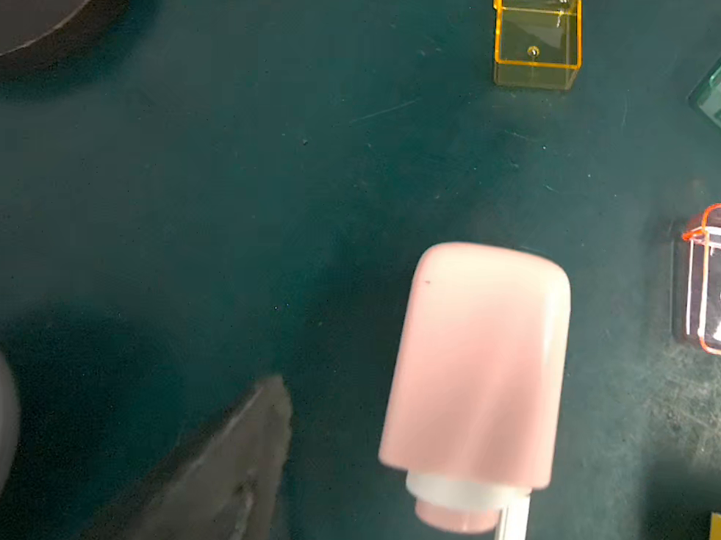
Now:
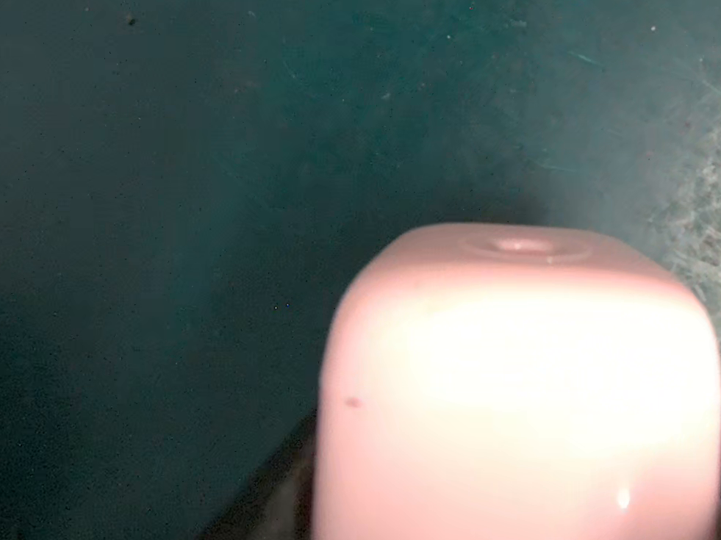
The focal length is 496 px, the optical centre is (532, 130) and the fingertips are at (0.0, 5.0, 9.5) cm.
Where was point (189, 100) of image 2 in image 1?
[328, 188]
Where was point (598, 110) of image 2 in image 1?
[556, 218]
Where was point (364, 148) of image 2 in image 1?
[420, 225]
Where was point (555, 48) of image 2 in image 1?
[533, 181]
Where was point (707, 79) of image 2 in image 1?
[619, 207]
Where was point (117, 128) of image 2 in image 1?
[286, 199]
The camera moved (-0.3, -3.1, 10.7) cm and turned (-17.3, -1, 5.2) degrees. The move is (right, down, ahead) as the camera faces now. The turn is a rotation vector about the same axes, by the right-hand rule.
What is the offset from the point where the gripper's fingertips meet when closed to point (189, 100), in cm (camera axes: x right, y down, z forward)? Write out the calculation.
Match in image 1: (328, 188)
Lens distortion: small
Corrected for the turn = (328, 188) rotated by (17.3, 1, -5.2) degrees = (336, 55)
Disparity in x = 336 - 189 = 147 px
Pixels from centre = 336 - 532 = -196 px
Depth = (focal length · move right - pixels from centre · move ahead) / disparity = (496 · (-0.3) - (-196) · 10.7) / 147 = (-148.8 - (-2097.2)) / 147 = 1948.4 / 147 = 13.3 cm
Right of the camera = (x - centre x) · depth / focal length = (189 - 532) · 13.3 / 496 = -9.2 cm
Down from the camera = (y - centre y) · depth / focal length = (100 - 130) · 13.3 / 496 = -0.8 cm
Offset = (right, down, depth) - fingertips = (-9.2, -0.8, 13.3) - (0.0, 5.0, 9.5) = (-9.2, -5.8, 3.8) cm
Between the fingers? no
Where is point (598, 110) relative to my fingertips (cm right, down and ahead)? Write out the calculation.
Match in image 1: (556, 218)
Lens distortion: small, but non-square pixels can throw off triangulation
Estimated depth ≈ 14.2 cm
Right of the camera = (x - centre x) · depth / focal length = (598 - 532) · 14.2 / 496 = 1.9 cm
Down from the camera = (y - centre y) · depth / focal length = (110 - 130) · 14.2 / 496 = -0.6 cm
Offset = (right, down, depth) - fingertips = (1.9, -0.6, 14.2) - (0.0, 5.0, 9.5) = (1.9, -5.6, 4.7) cm
Between the fingers? no
